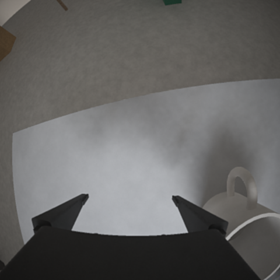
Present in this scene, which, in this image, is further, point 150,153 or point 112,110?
point 112,110

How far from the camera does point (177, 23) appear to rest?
1057mm

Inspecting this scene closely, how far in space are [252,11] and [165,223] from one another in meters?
1.92

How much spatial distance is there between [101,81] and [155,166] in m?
1.08

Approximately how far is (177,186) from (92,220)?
0.484 feet

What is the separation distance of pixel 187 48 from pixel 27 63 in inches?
74.00

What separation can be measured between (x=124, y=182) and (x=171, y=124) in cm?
10.7

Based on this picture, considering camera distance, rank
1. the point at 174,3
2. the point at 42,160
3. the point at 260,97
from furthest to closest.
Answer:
1. the point at 174,3
2. the point at 42,160
3. the point at 260,97

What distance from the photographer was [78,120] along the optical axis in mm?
260

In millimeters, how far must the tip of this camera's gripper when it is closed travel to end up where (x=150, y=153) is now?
84

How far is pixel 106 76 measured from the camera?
1.13 metres

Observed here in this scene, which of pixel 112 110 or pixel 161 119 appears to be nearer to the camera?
pixel 161 119

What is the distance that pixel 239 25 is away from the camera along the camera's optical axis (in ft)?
3.03

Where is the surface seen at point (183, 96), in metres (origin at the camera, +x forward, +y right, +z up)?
(0.223, 0.066, 0.065)

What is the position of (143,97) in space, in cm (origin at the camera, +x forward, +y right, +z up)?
(23.8, 0.5, 6.5)

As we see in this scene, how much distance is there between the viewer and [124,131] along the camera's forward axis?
237 millimetres

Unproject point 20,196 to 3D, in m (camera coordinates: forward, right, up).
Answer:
(0.278, -0.281, -0.134)

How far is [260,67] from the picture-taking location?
852 mm

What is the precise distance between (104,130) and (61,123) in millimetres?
96

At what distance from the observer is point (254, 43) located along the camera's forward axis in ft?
2.88

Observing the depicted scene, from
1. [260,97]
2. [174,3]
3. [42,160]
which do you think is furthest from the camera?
[174,3]

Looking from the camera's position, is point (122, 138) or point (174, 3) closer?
point (122, 138)

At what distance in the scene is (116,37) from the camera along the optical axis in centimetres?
117.5

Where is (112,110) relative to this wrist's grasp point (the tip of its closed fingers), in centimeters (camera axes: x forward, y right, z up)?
(9.4, -3.5, 10.7)

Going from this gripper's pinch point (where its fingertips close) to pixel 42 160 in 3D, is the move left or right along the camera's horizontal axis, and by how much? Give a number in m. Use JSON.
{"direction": "left", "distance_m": 0.185}

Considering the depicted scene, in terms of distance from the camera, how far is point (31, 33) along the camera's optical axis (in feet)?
5.39
